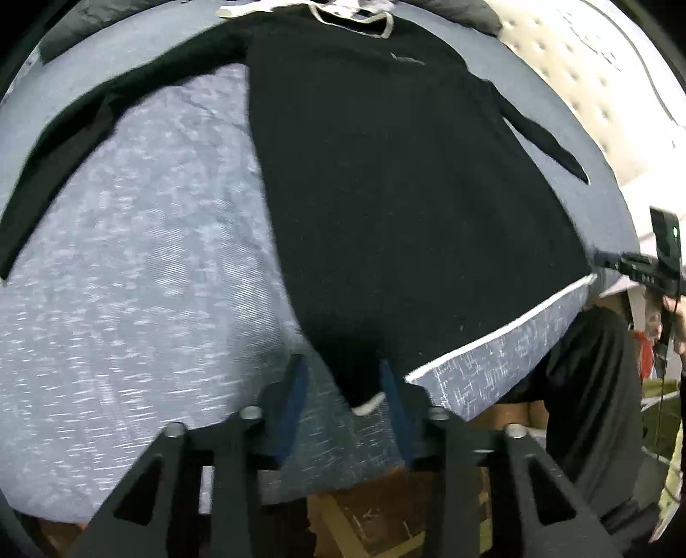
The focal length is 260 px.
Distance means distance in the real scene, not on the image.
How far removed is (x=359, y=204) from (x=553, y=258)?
25.4 cm

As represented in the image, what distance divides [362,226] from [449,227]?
0.083m

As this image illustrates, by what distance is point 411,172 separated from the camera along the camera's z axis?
226 millimetres

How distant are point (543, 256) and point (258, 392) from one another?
0.321 metres

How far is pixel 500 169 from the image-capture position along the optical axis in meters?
0.278

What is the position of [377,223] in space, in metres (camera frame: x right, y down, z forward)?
(0.026, -0.053, 0.200)

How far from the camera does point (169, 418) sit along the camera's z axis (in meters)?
0.127

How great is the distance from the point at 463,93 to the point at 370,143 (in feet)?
0.905

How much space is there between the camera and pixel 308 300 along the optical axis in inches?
6.84

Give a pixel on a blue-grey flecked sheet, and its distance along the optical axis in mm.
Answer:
(149,257), 151 mm

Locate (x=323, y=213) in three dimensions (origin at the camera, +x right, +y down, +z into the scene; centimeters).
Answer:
(-1.5, -5.8, 19.1)

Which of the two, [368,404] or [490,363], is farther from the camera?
[490,363]

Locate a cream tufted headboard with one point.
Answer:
[579,64]

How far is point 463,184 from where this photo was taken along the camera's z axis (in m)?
0.244

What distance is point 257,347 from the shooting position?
0.157 m

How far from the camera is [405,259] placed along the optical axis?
0.642 feet

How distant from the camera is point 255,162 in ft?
0.641

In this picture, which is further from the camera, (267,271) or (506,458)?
(267,271)

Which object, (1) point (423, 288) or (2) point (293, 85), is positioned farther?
(2) point (293, 85)

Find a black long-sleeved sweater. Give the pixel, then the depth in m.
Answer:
(407, 192), 0.217 m
